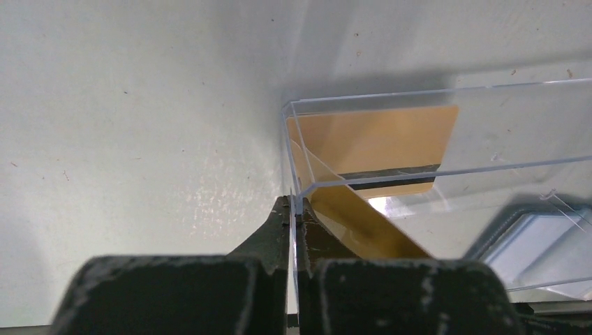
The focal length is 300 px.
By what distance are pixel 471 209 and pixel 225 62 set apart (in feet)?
0.653

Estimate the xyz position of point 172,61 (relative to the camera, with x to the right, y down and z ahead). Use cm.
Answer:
(-5.1, -4.3, 12.1)

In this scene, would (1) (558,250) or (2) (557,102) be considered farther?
(1) (558,250)

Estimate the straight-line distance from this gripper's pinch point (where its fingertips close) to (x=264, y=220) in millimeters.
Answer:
44

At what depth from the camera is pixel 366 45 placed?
13.2cm

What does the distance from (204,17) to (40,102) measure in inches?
2.99

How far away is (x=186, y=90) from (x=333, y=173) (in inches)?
3.03

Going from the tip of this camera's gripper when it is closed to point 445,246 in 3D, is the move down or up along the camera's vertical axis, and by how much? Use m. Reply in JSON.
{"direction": "down", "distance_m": 0.045}

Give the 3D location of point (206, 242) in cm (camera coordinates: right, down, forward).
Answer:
(-5.8, 4.7, 18.9)

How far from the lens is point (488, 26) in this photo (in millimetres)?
137

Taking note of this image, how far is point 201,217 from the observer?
0.176 meters

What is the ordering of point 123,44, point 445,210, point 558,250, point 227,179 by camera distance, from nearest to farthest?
point 123,44, point 227,179, point 445,210, point 558,250

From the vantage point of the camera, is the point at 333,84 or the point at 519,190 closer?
the point at 333,84

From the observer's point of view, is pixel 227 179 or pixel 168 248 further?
pixel 168 248

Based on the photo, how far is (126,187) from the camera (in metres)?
0.153

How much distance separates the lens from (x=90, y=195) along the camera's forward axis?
0.499ft

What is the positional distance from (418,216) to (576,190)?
0.438 feet

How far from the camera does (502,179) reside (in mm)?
207

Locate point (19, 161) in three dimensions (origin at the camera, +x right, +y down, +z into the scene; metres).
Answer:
(-0.126, -0.003, 0.134)

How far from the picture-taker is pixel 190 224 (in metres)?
0.177

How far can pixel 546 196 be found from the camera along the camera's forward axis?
0.229 m

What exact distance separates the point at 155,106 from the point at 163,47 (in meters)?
0.026

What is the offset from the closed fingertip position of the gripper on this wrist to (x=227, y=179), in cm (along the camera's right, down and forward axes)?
(-3.6, -1.3, 1.3)

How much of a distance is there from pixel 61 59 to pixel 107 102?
0.021 meters

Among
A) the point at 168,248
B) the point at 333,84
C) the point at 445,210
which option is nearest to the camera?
the point at 333,84

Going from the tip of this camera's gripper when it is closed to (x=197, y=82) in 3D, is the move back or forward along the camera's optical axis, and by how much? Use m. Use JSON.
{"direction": "back", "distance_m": 0.022}

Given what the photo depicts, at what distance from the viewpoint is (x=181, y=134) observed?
0.141 meters
